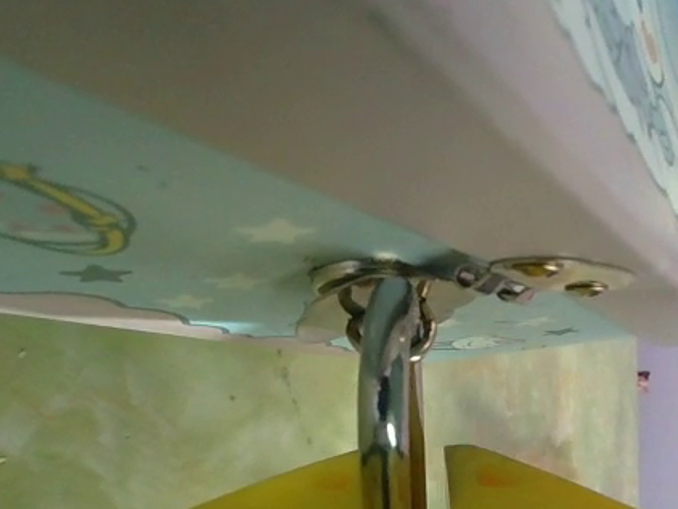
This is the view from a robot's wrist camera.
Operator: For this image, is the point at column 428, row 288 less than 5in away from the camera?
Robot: Yes
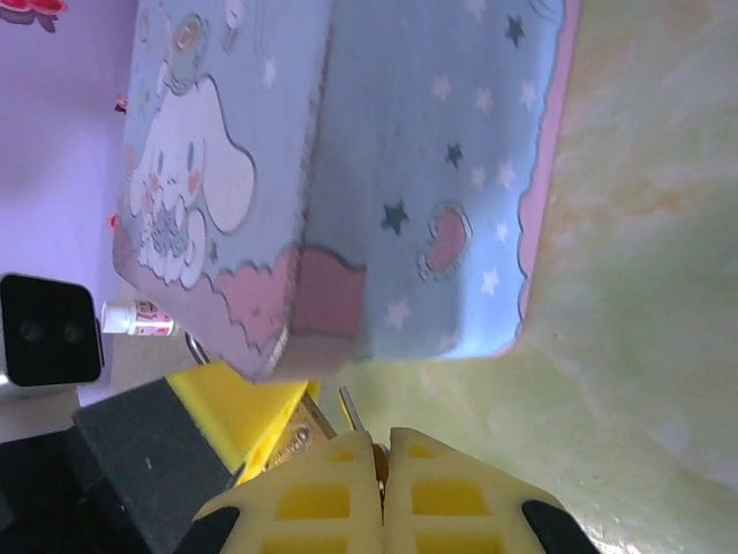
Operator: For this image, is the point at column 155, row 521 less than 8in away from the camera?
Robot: Yes
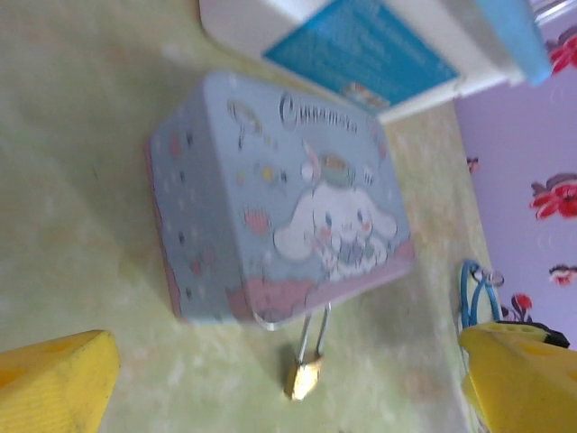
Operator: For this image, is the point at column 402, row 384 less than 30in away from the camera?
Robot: Yes
